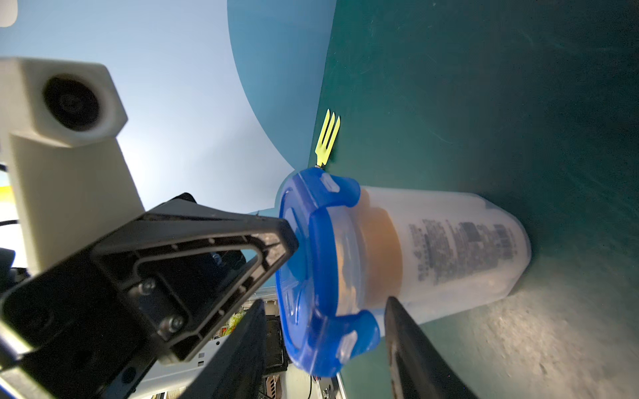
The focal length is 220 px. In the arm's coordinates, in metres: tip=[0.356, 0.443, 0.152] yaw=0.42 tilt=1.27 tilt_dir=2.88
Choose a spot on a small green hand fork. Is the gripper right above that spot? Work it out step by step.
Small green hand fork: pixel (329, 133)
Spot straight below the gripper: (424, 299)
Error right in the image ≈ -0.290 m
Error up in the image ≈ 0.208 m
Image right, in the arm's axes = (cos(yaw), sin(yaw)) = (cos(0.42), sin(0.42)) = (0.913, 0.408)
Image up, in the arm's axes = (-sin(yaw), cos(yaw)) = (-0.408, 0.913)
Move = error right * image right + error up * image up = -0.290 * (0.913, 0.408) + 0.208 * (-0.408, 0.913) = (-0.350, 0.072) m
New position = tip + move = (0.356, 0.443) + (-0.350, 0.072) = (0.006, 0.515) m
Length of the move = sqrt((-0.350)^2 + 0.072^2) = 0.357 m
Lined up (within 0.02 m)? 0.357 >= 0.02, so no
